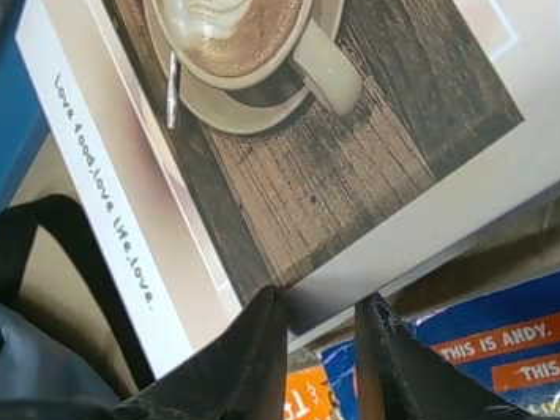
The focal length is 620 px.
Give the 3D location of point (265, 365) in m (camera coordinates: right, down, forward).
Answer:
(-0.002, 0.027, 0.108)

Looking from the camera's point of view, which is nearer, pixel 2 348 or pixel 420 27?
pixel 420 27

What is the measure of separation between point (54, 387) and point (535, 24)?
32.1cm

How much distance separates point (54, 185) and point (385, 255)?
0.301 meters

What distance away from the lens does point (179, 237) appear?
0.181 m

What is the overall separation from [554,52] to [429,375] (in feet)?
0.177

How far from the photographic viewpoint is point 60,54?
21.5 cm

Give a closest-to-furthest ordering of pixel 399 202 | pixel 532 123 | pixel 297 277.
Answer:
pixel 532 123 → pixel 399 202 → pixel 297 277

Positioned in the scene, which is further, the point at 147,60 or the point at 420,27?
the point at 147,60

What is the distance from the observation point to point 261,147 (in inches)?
5.90

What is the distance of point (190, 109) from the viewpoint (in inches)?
6.58

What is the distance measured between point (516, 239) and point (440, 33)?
0.247 ft

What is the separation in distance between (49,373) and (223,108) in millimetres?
247

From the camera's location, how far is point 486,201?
4.30 inches

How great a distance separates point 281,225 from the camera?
0.489ft

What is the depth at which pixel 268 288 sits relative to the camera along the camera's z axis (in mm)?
141

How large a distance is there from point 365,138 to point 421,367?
5.3cm

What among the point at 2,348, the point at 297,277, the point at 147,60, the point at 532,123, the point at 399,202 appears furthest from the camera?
the point at 2,348

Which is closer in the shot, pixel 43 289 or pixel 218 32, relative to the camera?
pixel 218 32

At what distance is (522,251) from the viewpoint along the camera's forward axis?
0.162m

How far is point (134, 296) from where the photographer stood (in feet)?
0.673

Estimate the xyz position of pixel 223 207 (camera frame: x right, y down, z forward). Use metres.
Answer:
(-0.015, -0.001, 0.164)

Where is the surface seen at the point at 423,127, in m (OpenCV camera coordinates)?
(0.027, -0.016, 0.116)
